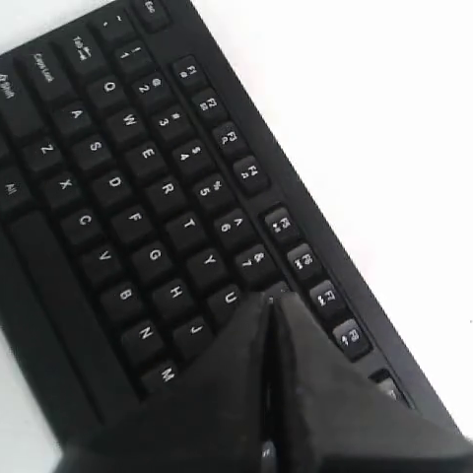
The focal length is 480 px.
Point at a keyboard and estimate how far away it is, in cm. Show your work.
Location: (128, 197)
Endpoints: (21, 366), (305, 189)
Apparent span = √((305 − 21)² + (366 − 189)²) = 335 px
True span ≈ 14.4 cm
Depth = focal length × true span ÷ apparent span = 480 × 14.4 ÷ 335 = 20.6 cm
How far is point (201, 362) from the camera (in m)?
0.08
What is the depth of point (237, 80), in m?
0.23
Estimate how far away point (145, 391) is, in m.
0.20
